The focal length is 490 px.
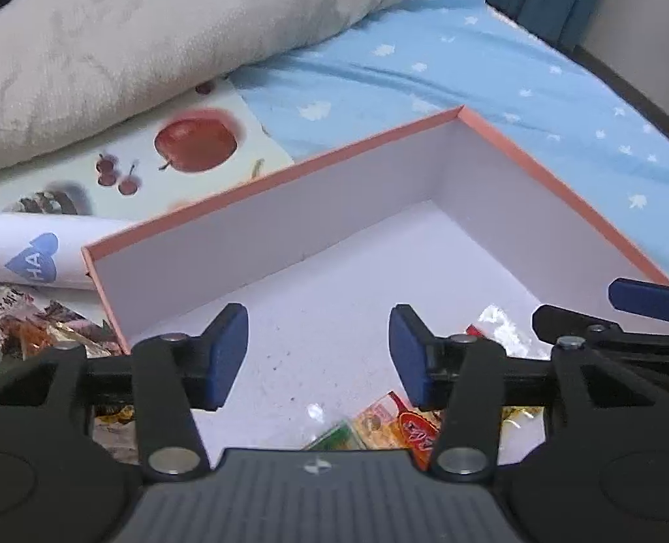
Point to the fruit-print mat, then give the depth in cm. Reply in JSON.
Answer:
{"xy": [189, 144], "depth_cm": 47.7}

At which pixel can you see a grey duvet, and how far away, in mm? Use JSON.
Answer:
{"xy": [111, 13], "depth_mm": 467}

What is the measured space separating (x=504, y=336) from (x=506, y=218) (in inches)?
4.14

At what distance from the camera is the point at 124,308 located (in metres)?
0.317

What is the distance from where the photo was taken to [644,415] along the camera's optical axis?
0.218ft

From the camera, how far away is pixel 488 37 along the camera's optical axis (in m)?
0.747

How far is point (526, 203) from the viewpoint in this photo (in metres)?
0.395

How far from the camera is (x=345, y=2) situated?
630 millimetres

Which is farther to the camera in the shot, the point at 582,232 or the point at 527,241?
the point at 527,241

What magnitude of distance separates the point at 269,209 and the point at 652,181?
563 mm

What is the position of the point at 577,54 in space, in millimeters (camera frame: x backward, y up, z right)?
(-2016, 1023, 1214)

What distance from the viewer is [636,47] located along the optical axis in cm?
177.0

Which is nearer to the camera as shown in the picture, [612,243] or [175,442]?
[175,442]

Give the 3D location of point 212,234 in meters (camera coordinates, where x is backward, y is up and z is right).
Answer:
(-0.323, 0.024, -0.082)

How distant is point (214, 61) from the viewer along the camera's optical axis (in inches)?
19.31

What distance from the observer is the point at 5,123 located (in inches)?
14.85

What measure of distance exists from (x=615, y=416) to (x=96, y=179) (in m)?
0.469

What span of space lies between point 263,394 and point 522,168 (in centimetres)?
27.4

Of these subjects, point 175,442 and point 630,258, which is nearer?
point 175,442

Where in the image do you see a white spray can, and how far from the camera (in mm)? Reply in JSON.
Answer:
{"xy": [14, 252], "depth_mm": 318}
